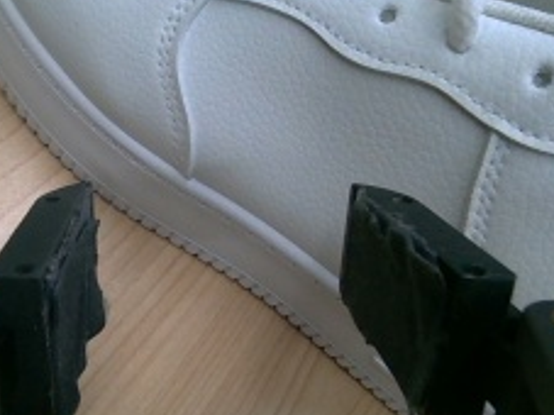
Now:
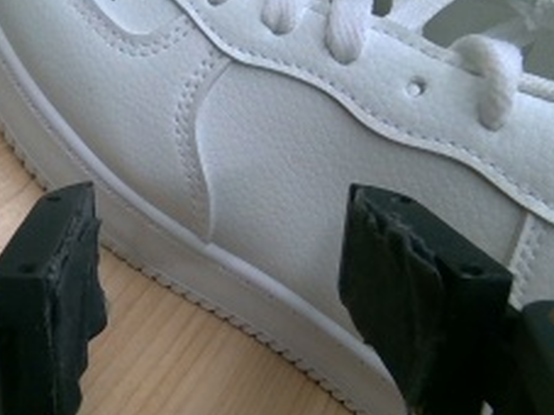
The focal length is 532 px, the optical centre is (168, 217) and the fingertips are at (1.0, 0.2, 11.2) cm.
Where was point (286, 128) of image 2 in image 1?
[265, 60]
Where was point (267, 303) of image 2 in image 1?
[246, 240]
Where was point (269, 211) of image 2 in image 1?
[247, 143]
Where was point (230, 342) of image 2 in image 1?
[213, 286]
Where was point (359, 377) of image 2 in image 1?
[338, 320]
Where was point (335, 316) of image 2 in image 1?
[312, 251]
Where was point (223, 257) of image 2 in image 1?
[203, 193]
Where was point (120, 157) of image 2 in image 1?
[105, 91]
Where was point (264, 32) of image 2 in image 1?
out of view
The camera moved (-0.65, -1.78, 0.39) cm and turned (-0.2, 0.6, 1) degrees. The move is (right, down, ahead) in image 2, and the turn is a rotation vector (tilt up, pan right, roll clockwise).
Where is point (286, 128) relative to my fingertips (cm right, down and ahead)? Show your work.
Match in image 1: (265, 60)
Lens distortion: small
Without the rotation = (265, 60) rotated by (0.2, -0.6, -1) degrees = (257, 57)
Shift in y = 57 - 128 = -71 px
Pixels from centre = 57 - 217 = -160 px
Depth = (focal length * move down - pixels from centre * move ahead) / shift = (532 * (-1.78) - (-160) * 0.39) / (-71) = (-946.96 - (-62.4)) / (-71) = -884.56 / (-71) = 12.5 cm
Right of the camera = (x - centre x) * depth / focal length = (286 - 168) * 12.5 / 532 = 2.8 cm
Down from the camera = (y - centre y) * depth / focal length = (128 - 217) * 12.5 / 532 = -2.1 cm
Offset = (right, down, depth) - fingertips = (2.8, -2.1, 12.5) - (1.0, 0.2, 11.2) = (1.8, -2.3, 1.3) cm
Is that point where the fingertips would close? no
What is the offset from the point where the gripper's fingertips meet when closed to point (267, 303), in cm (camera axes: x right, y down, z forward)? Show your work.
Match in image 1: (246, 240)
Lens distortion: small
Without the rotation = (246, 240) rotated by (0.2, -0.6, -1) degrees = (241, 237)
Shift in y = 237 - 303 = -66 px
Pixels from centre = 237 - 217 = 20 px
Depth = (focal length * move down - pixels from centre * move ahead) / shift = (532 * (-1.78) - 20 * 0.39) / (-66) = (-946.96 - 7.8) / (-66) = -954.76 / (-66) = 14.5 cm
Right of the camera = (x - centre x) * depth / focal length = (267 - 168) * 14.5 / 532 = 2.7 cm
Down from the camera = (y - centre y) * depth / focal length = (303 - 217) * 14.5 / 532 = 2.3 cm
Offset = (right, down, depth) - fingertips = (2.7, 2.3, 14.5) - (1.0, 0.2, 11.2) = (1.7, 2.1, 3.3) cm
Is that point where the fingertips would close? no
